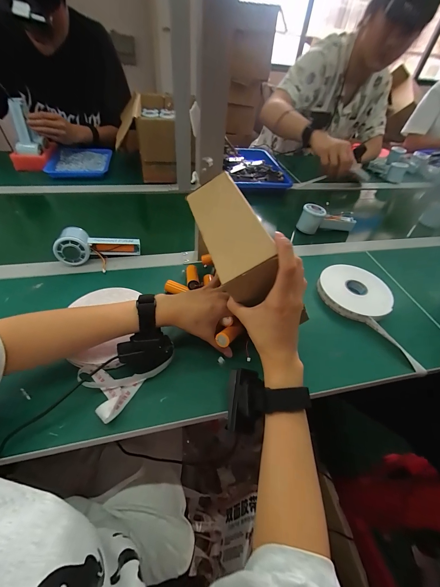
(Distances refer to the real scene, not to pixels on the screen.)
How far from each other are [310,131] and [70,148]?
2.507 ft

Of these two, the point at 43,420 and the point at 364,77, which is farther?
the point at 364,77

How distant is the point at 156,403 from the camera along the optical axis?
0.320m

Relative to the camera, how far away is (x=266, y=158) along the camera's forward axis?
922mm

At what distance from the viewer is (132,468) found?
397 millimetres

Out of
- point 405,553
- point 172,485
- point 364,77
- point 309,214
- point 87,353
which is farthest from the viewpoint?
point 364,77

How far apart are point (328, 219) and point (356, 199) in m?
0.329

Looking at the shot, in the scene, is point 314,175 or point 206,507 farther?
point 314,175

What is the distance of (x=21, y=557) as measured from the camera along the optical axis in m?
0.158

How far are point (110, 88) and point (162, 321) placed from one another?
91.6 centimetres

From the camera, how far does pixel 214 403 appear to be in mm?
328

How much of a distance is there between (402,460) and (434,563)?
264 millimetres

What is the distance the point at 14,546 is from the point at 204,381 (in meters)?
0.222

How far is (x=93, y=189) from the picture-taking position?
71.3cm

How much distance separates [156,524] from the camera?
1.245ft

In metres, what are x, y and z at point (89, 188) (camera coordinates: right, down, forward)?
(-0.379, -0.303, 0.712)

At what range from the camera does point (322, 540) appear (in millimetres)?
213

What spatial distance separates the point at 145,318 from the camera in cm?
32.9

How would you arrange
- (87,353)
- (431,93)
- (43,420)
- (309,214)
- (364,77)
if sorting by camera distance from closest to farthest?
1. (43,420)
2. (87,353)
3. (309,214)
4. (364,77)
5. (431,93)

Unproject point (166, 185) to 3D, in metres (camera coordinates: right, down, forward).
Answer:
(-0.165, -0.331, 0.751)

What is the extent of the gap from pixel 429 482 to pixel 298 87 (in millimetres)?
1156

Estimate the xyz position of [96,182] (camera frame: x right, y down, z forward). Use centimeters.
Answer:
(-36.3, -32.8, 72.4)

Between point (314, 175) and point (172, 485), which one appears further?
point (314, 175)
